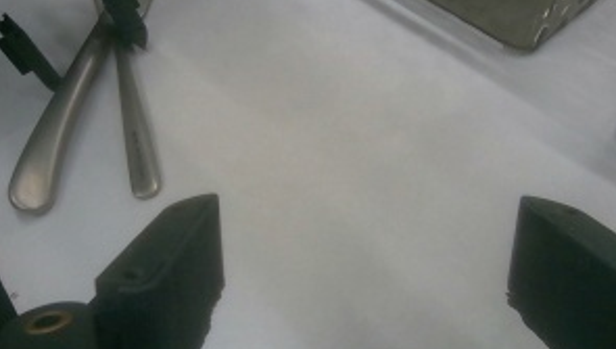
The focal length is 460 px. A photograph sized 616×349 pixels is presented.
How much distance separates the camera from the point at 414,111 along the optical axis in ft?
0.716

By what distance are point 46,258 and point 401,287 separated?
0.148m

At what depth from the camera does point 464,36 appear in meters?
0.244

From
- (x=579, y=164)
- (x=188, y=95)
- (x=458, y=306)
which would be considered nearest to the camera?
(x=458, y=306)

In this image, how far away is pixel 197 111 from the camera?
9.17 inches

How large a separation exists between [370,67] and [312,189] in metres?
0.079

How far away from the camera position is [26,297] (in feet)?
0.606

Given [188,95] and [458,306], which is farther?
[188,95]

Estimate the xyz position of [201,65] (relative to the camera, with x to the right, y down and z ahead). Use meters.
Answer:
(-0.058, -0.059, 0.252)

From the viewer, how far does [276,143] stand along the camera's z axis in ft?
0.709

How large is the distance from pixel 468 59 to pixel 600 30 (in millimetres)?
73

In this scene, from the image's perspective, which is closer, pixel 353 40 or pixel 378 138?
pixel 378 138

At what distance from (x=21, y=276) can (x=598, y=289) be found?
206 mm

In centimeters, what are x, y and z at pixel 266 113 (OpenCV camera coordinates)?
(-2.1, -3.0, 22.8)

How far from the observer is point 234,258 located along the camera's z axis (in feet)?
0.606

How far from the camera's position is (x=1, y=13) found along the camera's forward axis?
0.972 feet

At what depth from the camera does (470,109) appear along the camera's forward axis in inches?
8.49

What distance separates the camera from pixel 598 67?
0.222 meters

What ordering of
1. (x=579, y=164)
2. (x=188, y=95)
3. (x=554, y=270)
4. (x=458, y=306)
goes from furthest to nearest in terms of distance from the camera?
(x=188, y=95), (x=579, y=164), (x=458, y=306), (x=554, y=270)

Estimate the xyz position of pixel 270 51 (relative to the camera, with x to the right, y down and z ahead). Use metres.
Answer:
(-0.020, -0.067, 0.253)

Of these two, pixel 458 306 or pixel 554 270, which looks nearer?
pixel 554 270

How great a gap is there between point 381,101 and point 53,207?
6.32 inches

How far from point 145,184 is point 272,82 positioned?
0.270ft
